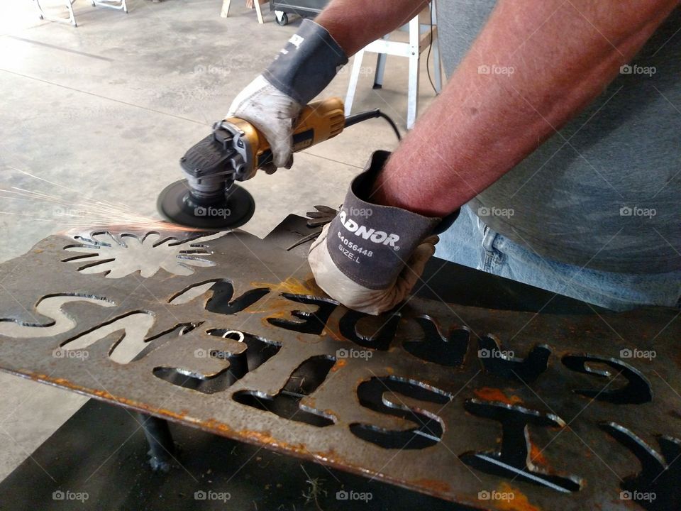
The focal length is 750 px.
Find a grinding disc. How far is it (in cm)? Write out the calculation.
Pixel: (206, 213)
Edges: (157, 204), (252, 211)
Size in the image = sqrt((252 - 157)^2 + (211 - 204)^2) = 95 px
Real size: about 12.8 cm
Distance = focal length * real size / size in the image = 750 * 12.8 / 95 = 101.1 cm
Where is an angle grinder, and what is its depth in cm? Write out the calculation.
Pixel: (242, 165)
Edges: (161, 212), (378, 110)
Size in the image = sqrt((378 - 161)^2 + (212 - 110)^2) = 240 px
Real size: about 30.9 cm
Distance = focal length * real size / size in the image = 750 * 30.9 / 240 = 96.6 cm
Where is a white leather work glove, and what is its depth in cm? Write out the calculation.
Pixel: (372, 249)
Edges: (350, 307), (389, 152)
Size in the image = sqrt((389 - 350)^2 + (307 - 152)^2) = 160 px
Real size: about 14.6 cm
Distance = focal length * real size / size in the image = 750 * 14.6 / 160 = 68.4 cm
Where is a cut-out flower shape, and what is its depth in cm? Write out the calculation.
Pixel: (139, 255)
Edges: (62, 260), (210, 253)
Size in the image = sqrt((210 - 62)^2 + (260 - 253)^2) = 148 px
Real size: about 15.9 cm
Distance = focal length * real size / size in the image = 750 * 15.9 / 148 = 80.6 cm
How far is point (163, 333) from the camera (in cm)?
70.4
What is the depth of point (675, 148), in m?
0.654
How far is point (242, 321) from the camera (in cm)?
70.9
